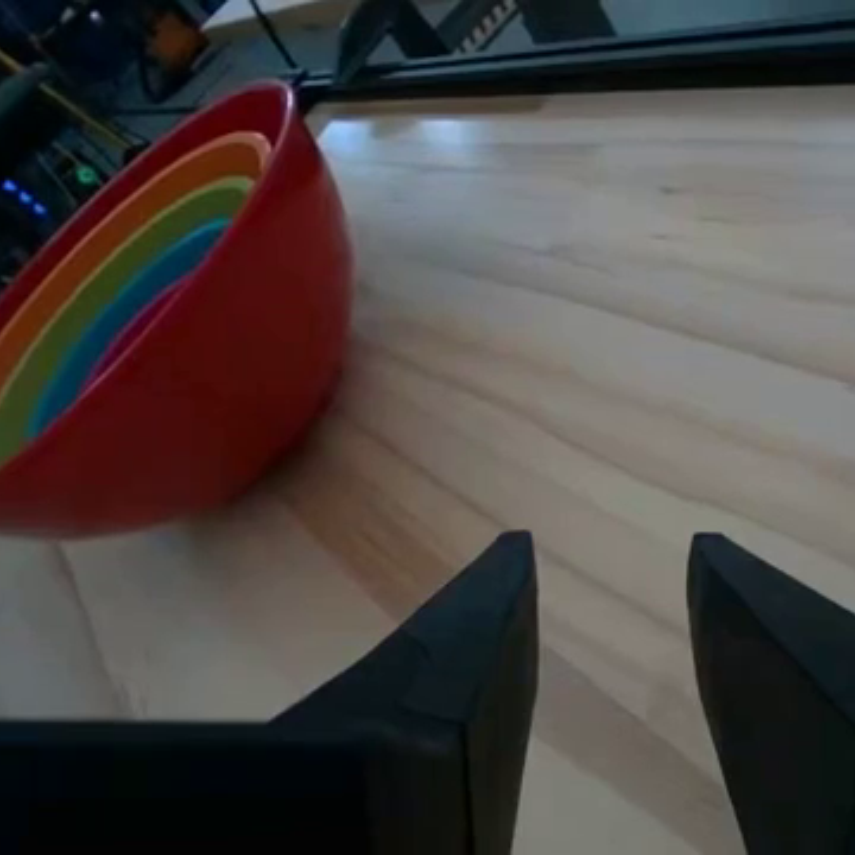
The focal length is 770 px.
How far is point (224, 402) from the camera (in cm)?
31.0
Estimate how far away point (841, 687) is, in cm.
6.3
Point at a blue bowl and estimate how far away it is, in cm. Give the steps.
Position in the image: (117, 319)
Opposite edges: (31, 418), (209, 223)
Size in pixels = √((209 - 31)² + (418 - 223)²) = 264 px
True size ≈ 13.9 cm
Distance from the camera = focal length · true size / size in pixels = 770 · 13.9 / 264 = 40.5 cm
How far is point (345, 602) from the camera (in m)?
0.299
